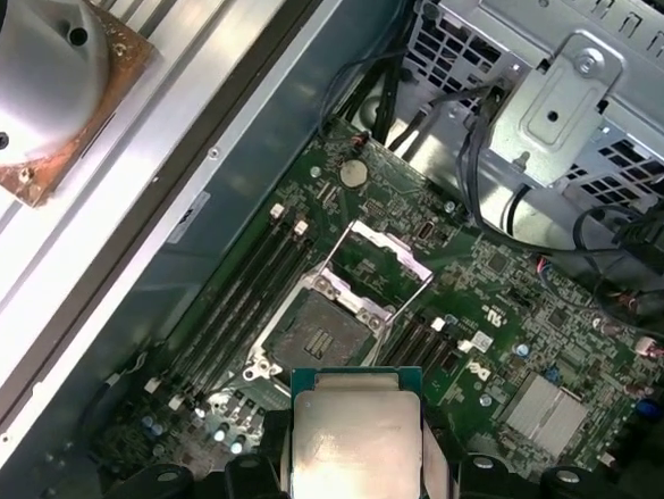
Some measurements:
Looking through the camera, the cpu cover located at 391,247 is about 32.4 cm away.
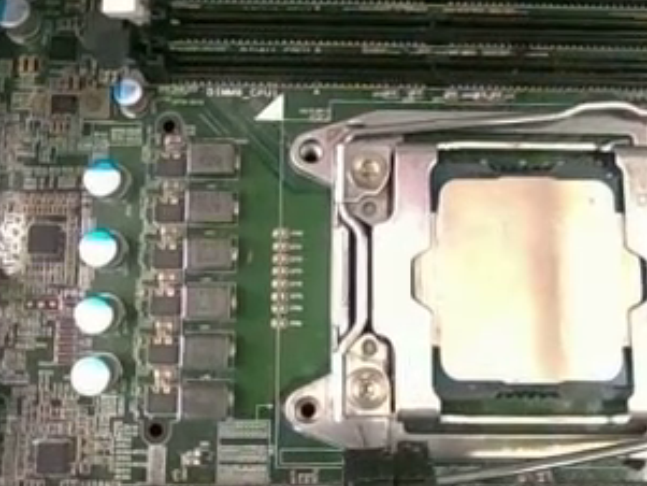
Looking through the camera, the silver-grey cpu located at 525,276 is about 18.1 cm away.
